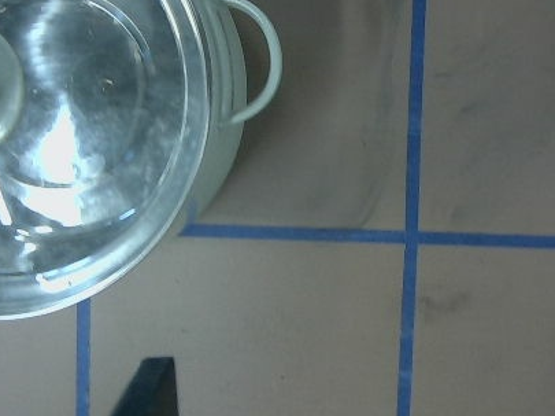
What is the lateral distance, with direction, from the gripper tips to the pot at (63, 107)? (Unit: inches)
7.0 in to the left
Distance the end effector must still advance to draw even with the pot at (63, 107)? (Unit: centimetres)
25.6 cm
